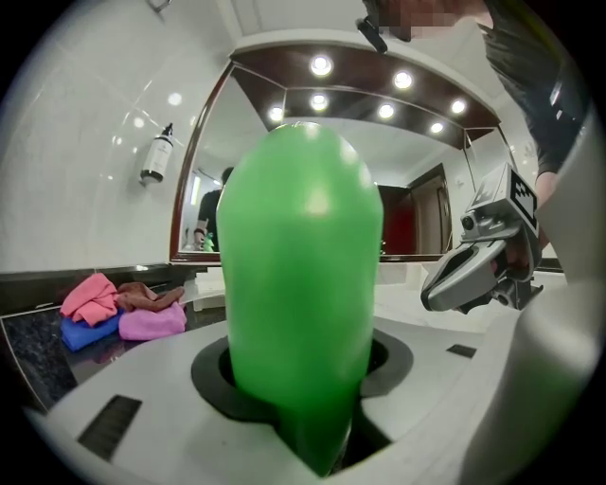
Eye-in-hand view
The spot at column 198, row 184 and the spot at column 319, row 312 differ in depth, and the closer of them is the spot at column 319, row 312.
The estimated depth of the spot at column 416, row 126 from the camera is 82 centimeters.
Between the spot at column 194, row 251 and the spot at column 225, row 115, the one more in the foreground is the spot at column 194, row 251.
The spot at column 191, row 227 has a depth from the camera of 42 centimeters.
